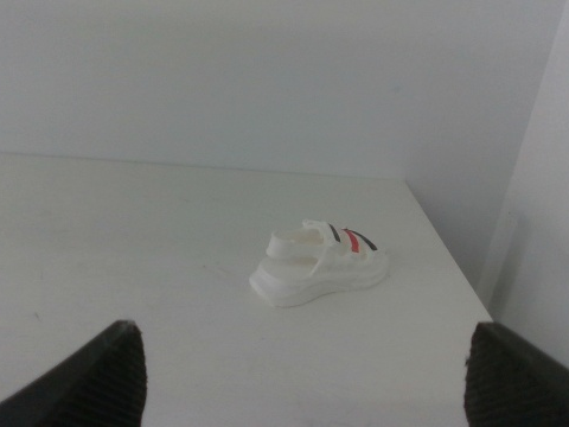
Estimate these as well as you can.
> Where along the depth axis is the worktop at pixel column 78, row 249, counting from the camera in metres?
0.45
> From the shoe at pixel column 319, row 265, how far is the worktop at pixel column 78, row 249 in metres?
0.20
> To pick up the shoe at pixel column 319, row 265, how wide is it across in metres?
0.06
